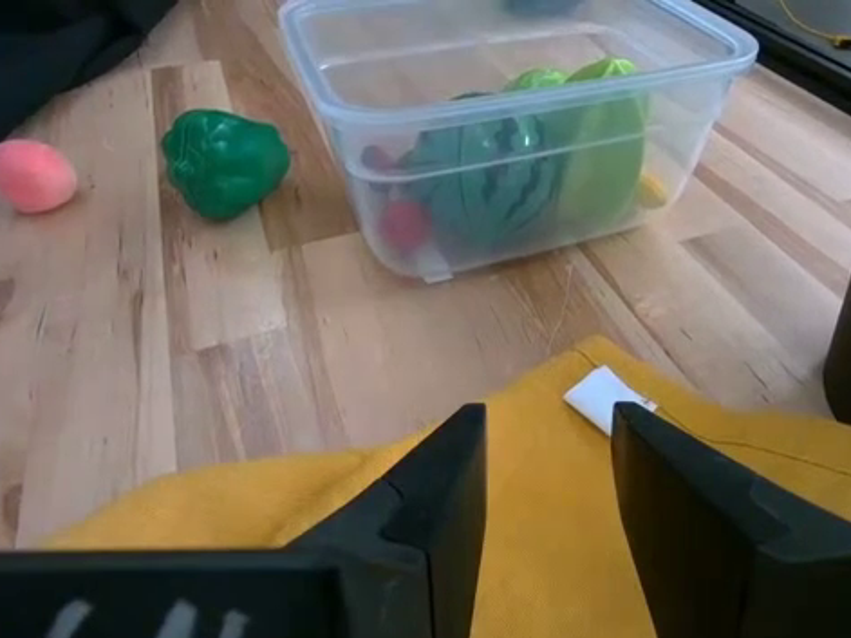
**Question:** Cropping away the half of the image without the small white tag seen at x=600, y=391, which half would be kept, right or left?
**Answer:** right

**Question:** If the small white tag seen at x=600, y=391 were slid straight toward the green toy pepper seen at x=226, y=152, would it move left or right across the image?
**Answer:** left

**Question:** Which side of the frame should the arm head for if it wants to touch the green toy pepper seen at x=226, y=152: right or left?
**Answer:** left

